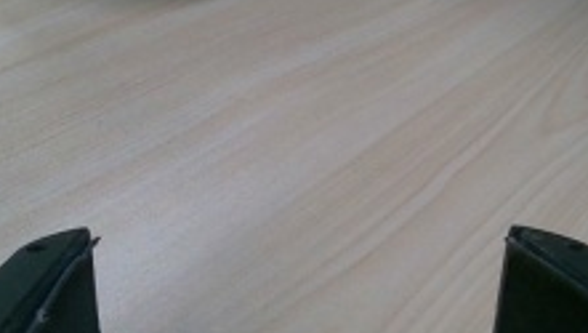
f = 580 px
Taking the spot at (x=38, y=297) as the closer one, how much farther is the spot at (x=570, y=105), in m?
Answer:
0.189 m
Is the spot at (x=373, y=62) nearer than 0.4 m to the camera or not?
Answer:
yes
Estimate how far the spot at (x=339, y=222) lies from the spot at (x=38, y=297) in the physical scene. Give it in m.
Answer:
0.119 m
